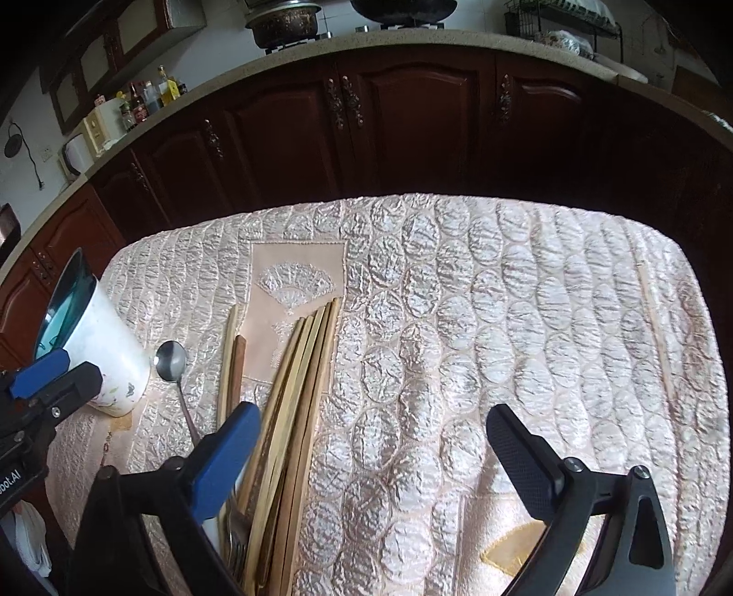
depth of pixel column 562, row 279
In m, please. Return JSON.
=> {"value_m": 0.198}
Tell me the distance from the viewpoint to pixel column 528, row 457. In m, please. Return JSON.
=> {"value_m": 0.070}
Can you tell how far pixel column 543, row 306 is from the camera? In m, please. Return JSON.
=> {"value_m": 0.199}
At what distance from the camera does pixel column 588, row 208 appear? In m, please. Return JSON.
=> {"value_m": 0.684}
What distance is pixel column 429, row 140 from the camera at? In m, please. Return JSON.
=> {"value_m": 0.644}
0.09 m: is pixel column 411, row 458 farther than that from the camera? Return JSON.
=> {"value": true}
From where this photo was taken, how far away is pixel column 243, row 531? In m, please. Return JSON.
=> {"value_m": 0.137}
